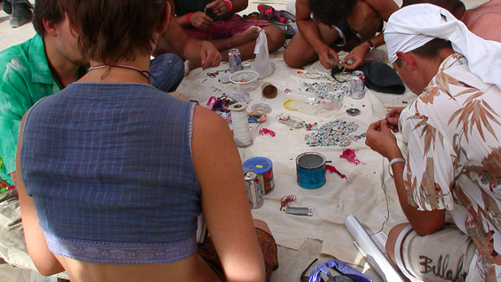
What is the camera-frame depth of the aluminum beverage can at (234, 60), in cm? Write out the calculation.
Edges: (233, 48), (236, 71)
True size across the line of sight ≈ 21.8 cm
Apparent size = sqrt((236 - 233)^2 + (71 - 48)^2) = 23 px
Focal length ≈ 430 px
Distance from the camera = focal length * true size / apparent size = 430 * 21.8 / 23 = 407.6 cm
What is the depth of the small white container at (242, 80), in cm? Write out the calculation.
Edges: (229, 80), (258, 80)
True size across the line of sight ≈ 25.3 cm
Apparent size = 258 - 229 = 29 px
Distance from the camera = focal length * true size / apparent size = 430 * 25.3 / 29 = 375.1 cm
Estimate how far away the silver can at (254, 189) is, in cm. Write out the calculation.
Edges: (250, 170), (257, 208)
True size across the line of sight ≈ 21.6 cm
Apparent size = sqrt((257 - 250)^2 + (208 - 170)^2) = 39 px
Distance from the camera = focal length * true size / apparent size = 430 * 21.6 / 39 = 238.2 cm
